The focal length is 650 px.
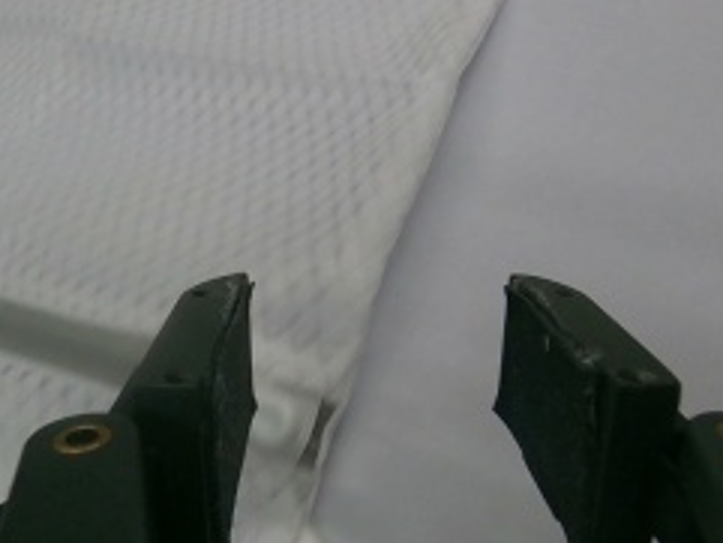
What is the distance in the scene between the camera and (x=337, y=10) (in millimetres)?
233

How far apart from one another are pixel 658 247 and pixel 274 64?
5.31 inches

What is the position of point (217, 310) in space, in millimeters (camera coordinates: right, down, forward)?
(-21, 6, 93)

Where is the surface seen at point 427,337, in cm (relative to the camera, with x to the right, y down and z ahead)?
(1.6, 1.6, 16.1)

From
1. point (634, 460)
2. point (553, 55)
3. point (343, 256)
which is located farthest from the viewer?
point (553, 55)

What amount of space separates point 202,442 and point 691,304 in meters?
0.126

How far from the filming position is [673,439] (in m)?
0.073

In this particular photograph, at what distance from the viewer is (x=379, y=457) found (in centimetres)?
14.7

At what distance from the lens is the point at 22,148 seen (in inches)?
8.74

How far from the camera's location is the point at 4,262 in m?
0.192

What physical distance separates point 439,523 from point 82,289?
0.384 ft

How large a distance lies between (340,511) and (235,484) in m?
0.063

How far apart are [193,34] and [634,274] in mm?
174

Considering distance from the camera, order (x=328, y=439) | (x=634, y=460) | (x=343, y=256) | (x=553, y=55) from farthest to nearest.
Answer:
(x=553, y=55), (x=343, y=256), (x=328, y=439), (x=634, y=460)

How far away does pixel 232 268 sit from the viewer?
180mm

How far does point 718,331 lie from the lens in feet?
0.492

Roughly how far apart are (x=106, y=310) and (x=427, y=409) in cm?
9.2

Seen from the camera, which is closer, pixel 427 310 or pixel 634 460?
pixel 634 460

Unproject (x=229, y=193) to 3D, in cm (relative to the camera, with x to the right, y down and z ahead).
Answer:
(-3.9, -2.3, 19.5)

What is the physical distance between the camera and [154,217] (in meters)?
0.195

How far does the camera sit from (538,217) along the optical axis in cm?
17.5

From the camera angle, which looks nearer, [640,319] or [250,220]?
[640,319]

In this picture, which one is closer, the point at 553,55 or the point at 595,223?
the point at 595,223
